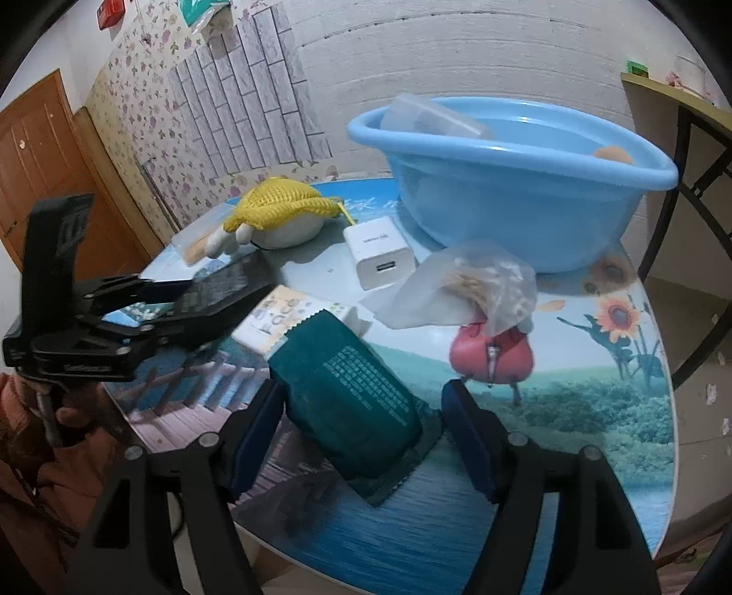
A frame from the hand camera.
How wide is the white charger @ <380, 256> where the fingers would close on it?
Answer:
Roughly 34mm.
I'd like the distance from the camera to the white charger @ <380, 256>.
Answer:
Roughly 169mm.
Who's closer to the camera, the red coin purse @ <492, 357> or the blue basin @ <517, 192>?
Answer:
The blue basin.
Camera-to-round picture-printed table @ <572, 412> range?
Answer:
Roughly 98mm.
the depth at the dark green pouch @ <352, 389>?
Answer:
Roughly 114mm.
